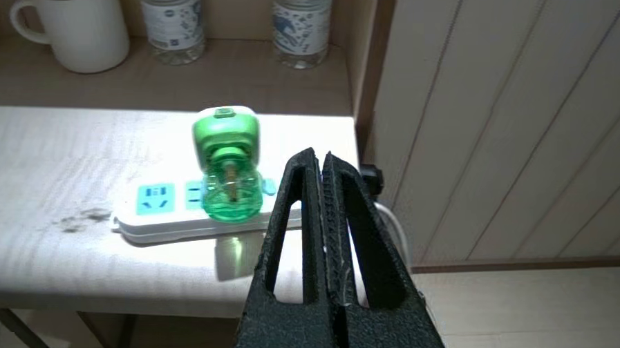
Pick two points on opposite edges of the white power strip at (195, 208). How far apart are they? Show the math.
Real size ≈ 5.5 cm
Opposite edges: (193, 176), (198, 237)
Size in pixels = √((198 − 193)² + (237 − 176)²) = 61 px
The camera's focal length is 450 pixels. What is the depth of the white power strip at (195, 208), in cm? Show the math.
Depth = focal length × real size ÷ size in pixels = 450 × 5.5 ÷ 61 = 40.6 cm
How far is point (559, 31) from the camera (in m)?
0.638
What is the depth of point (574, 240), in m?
1.058
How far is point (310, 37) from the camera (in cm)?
51.5
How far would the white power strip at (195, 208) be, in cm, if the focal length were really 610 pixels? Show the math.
Depth = focal length × real size ÷ size in pixels = 610 × 5.5 ÷ 61 = 55.0 cm
